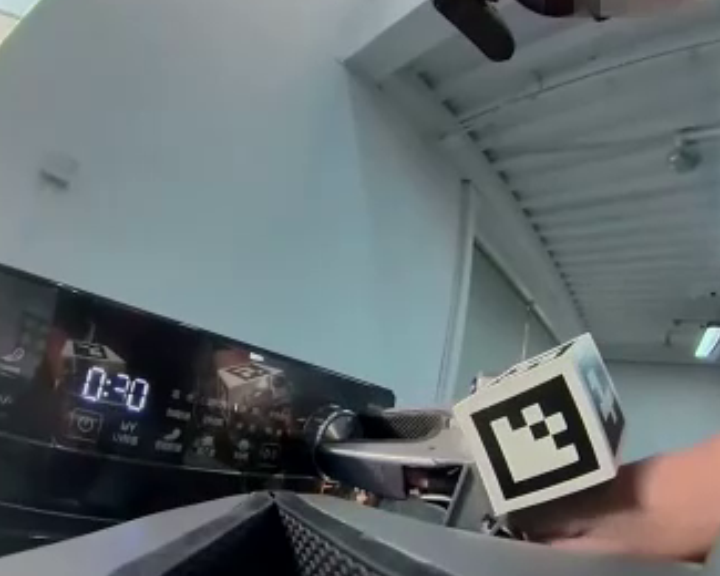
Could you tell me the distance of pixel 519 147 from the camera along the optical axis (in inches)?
89.50

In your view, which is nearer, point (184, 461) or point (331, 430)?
point (184, 461)

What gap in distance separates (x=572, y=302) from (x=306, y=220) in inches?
162.37

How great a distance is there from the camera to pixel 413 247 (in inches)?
71.60

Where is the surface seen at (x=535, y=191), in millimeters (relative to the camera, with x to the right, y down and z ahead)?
(1409, -772, 2663)

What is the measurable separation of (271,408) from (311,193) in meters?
1.23

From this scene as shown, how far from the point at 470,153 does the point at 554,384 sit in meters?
2.43

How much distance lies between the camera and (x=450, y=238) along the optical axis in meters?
2.14

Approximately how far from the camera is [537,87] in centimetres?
177.7

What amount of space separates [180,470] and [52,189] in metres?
0.96

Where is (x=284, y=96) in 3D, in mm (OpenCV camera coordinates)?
(-273, -800, 1285)

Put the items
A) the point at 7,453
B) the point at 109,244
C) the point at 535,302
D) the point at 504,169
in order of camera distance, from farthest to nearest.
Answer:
1. the point at 535,302
2. the point at 504,169
3. the point at 109,244
4. the point at 7,453

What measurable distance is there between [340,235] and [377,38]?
3.199 feet

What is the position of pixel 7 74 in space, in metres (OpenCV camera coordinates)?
(-0.943, -0.682, 0.551)

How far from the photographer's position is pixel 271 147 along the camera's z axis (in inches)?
47.68

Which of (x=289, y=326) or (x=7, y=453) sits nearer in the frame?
(x=7, y=453)

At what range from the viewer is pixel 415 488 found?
0.19 metres

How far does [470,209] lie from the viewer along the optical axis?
2344mm

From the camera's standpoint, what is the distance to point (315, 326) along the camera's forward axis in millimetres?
1284

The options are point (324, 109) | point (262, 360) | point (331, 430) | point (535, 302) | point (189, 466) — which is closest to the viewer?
point (189, 466)

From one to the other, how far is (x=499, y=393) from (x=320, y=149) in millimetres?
1410

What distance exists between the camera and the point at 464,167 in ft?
7.56

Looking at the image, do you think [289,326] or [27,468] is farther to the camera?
[289,326]
